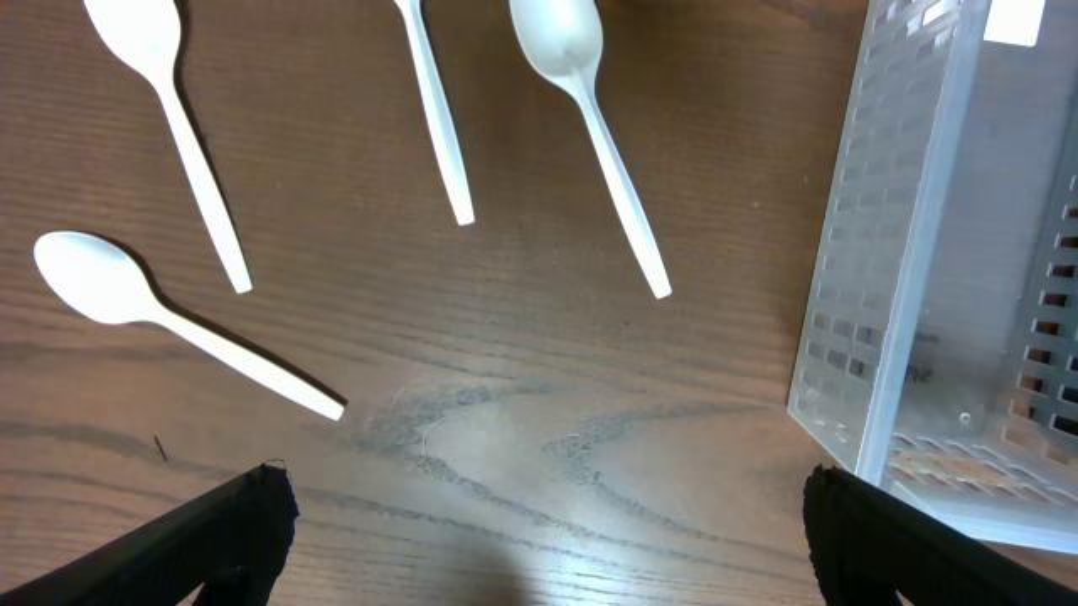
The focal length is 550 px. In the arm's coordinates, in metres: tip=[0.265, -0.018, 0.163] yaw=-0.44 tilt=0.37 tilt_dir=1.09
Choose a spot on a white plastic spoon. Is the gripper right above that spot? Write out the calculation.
White plastic spoon: at (91, 271)
Where the gripper would land: (534, 341)
Error right in the picture ≈ -0.218 m
Error up in the picture ≈ 0.032 m
Picture right, in the arm's axes = (cos(yaw), sin(yaw)) = (cos(-0.44), sin(-0.44)) = (0.905, -0.426)
Picture up, in the arm's axes = (-sin(yaw), cos(yaw)) = (0.426, 0.905)
Move = error right * picture right + error up * picture up = -0.218 * (0.905, -0.426) + 0.032 * (0.426, 0.905) = (-0.184, 0.122) m
Target = tip + move = (0.265, -0.018) + (-0.184, 0.122) = (0.081, 0.104) m
Length of the move = sqrt((-0.184)^2 + 0.122^2) = 0.221 m
Lined up (within 0.02 m)? 0.221 >= 0.02, so no
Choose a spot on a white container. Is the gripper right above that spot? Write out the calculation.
White container: at (933, 389)
Where the gripper would land: (534, 341)
Error right in the picture ≈ 0.199 m
Error up in the picture ≈ -0.022 m
Picture right, in the arm's axes = (cos(yaw), sin(yaw)) = (cos(-0.44), sin(-0.44)) = (0.905, -0.426)
Picture up, in the arm's axes = (-sin(yaw), cos(yaw)) = (0.426, 0.905)
Move = error right * picture right + error up * picture up = 0.199 * (0.905, -0.426) + (-0.022) * (0.426, 0.905) = (0.171, -0.105) m
Target = tip + move = (0.265, -0.018) + (0.171, -0.105) = (0.436, -0.123) m
Length of the move = sqrt(0.171^2 + (-0.105)^2) = 0.201 m
Lined up (within 0.02 m)? 0.201 >= 0.02, so no
